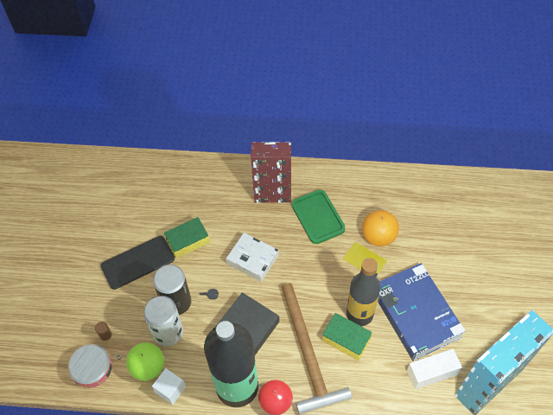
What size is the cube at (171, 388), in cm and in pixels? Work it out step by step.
Actual size ≈ 5.4 cm
Edges: (158, 378), (180, 394)
Size in the image = √((180 - 158)² + (394 - 378)²) = 27 px
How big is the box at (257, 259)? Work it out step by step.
Actual size ≈ 9.5 cm
Edges: (234, 247), (271, 266)
Size in the image = √((271 - 234)² + (266 - 247)²) = 42 px
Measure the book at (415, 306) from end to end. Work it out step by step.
Actual size ≈ 18.0 cm
Edges: (396, 274), (440, 348)
Size in the image = √((440 - 396)² + (348 - 274)²) = 86 px
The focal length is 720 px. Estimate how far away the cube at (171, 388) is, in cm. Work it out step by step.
Depth = focal length · actual size / size in the image = 720 · 5.4 / 27 = 144.0 cm
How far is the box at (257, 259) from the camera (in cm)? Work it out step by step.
Depth = focal length · actual size / size in the image = 720 · 9.5 / 42 = 162.9 cm
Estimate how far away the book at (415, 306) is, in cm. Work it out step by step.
Depth = focal length · actual size / size in the image = 720 · 18.0 / 86 = 150.7 cm
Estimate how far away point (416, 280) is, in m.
1.556
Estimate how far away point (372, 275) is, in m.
1.369
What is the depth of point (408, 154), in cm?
282.7
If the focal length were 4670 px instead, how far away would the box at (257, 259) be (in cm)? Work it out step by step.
Depth = focal length · actual size / size in the image = 4670 · 9.5 / 42 = 1056.3 cm
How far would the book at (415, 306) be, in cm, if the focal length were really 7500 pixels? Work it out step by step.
Depth = focal length · actual size / size in the image = 7500 · 18.0 / 86 = 1569.8 cm
